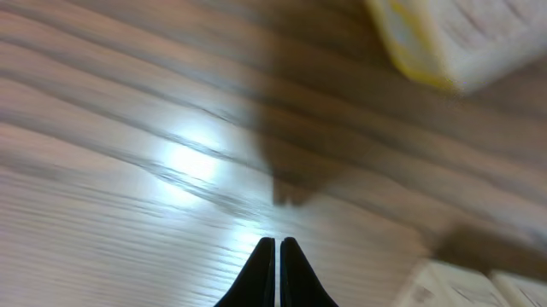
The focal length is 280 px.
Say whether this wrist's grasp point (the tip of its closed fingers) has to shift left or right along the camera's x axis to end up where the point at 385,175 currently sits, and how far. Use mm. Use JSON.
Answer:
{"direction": "right", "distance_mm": 41}

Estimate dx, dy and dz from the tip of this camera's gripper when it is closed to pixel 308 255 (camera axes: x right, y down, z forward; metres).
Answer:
(0.014, 0.008, 0.020)

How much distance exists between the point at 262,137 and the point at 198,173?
0.03 metres

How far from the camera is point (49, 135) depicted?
99 millimetres

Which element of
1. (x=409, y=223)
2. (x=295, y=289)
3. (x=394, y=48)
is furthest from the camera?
(x=409, y=223)

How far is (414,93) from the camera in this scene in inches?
3.48

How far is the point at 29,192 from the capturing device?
0.359 ft

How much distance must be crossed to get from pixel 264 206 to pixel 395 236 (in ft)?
0.17

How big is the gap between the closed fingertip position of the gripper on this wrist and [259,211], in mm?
18

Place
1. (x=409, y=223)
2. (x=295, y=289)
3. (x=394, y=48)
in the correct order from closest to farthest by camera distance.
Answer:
(x=295, y=289) → (x=394, y=48) → (x=409, y=223)

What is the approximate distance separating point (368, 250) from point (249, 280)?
0.219 feet

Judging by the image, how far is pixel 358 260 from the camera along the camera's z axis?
0.12m

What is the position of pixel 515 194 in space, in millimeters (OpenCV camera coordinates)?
(88, 15, 101)

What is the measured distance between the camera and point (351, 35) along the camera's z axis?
0.08 metres

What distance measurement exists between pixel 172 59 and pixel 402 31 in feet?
0.23

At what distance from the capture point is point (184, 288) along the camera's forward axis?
125mm

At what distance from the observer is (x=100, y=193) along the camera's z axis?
0.11 meters

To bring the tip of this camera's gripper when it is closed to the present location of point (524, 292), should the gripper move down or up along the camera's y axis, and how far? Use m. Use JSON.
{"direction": "down", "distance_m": 0.022}

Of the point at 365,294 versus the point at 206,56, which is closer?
the point at 206,56

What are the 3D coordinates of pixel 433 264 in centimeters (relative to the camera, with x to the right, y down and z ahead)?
(6.6, 4.6, 11.4)

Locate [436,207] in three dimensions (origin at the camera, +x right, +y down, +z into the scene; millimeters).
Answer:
(61, 20, 104)

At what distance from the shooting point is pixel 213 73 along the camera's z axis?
89mm

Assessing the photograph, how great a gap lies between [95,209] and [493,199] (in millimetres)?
154

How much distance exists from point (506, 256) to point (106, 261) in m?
0.17

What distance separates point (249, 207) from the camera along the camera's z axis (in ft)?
0.35

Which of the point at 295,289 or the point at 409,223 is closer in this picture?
the point at 295,289

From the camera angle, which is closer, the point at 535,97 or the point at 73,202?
the point at 535,97
